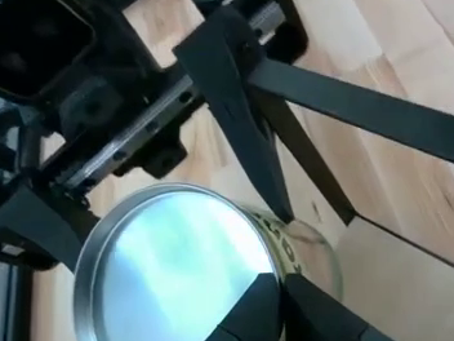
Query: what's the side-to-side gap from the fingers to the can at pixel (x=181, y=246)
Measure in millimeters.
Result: Left by 29 mm
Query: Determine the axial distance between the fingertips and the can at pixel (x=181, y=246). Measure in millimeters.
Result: Approx. 24 mm
